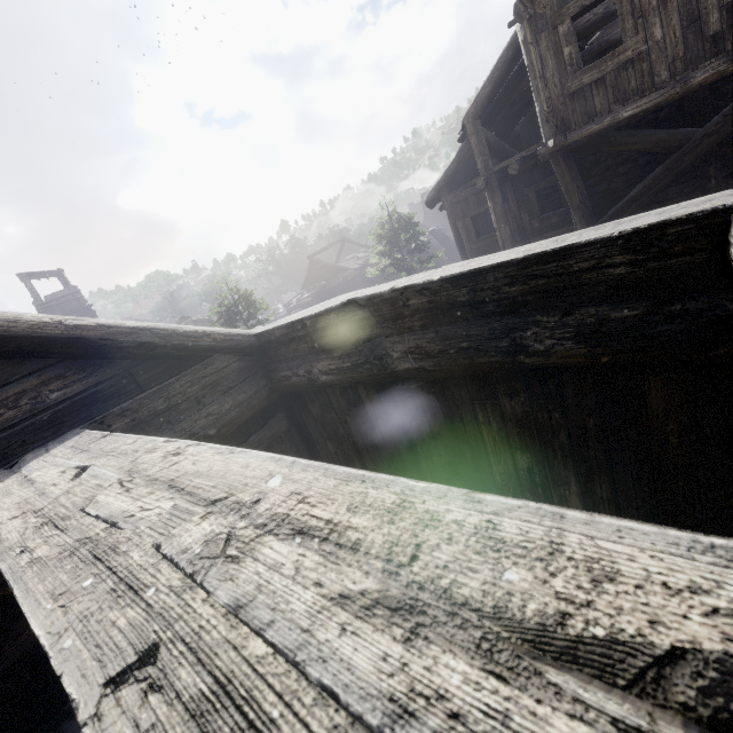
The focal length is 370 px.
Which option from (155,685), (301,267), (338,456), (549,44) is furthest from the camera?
(301,267)

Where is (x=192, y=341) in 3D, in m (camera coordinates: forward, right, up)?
(3.67, -1.74, 0.25)

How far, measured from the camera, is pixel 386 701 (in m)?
0.44

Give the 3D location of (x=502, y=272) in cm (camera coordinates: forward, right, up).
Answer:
(231, 86, 60)

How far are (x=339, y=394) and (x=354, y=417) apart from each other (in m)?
0.32

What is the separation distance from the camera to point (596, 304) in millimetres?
2113

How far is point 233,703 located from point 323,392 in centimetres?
365

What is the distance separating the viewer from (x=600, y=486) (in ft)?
9.46

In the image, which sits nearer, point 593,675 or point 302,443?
point 593,675

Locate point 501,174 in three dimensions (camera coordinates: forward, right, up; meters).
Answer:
(12.20, 4.48, 6.38)

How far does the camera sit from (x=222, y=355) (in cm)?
395

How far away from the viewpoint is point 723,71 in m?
6.32

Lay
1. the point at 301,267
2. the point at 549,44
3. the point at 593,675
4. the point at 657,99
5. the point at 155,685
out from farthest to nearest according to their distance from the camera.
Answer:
the point at 301,267
the point at 549,44
the point at 657,99
the point at 155,685
the point at 593,675

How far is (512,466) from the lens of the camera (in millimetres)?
3246

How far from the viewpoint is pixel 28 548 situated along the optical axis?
1122 millimetres

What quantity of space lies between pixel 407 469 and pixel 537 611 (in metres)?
3.68

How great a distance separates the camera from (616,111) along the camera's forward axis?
7328 millimetres

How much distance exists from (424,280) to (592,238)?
1050 millimetres

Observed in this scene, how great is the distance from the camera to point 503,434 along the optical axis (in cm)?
311

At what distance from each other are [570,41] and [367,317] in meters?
8.36

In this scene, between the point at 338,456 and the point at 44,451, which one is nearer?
the point at 44,451

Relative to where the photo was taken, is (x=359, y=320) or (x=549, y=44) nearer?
(x=359, y=320)

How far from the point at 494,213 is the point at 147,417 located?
11393 millimetres
